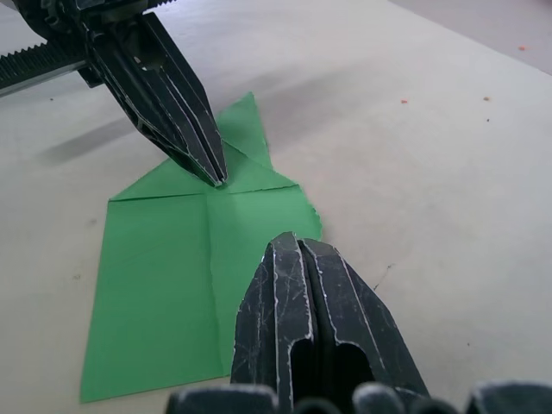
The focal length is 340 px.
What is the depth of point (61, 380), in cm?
10.0
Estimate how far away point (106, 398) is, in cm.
9.8
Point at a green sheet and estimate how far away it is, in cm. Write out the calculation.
Location: (183, 247)
Endpoints: (86, 351), (298, 186)
Size in the image = √((298 − 86)² + (351 − 186)²) = 269 px
Physical size ≈ 9.9 cm
Depth = focal length × physical size / size in the image = 340 × 9.9 / 269 = 12.5 cm
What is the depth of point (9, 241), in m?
0.128
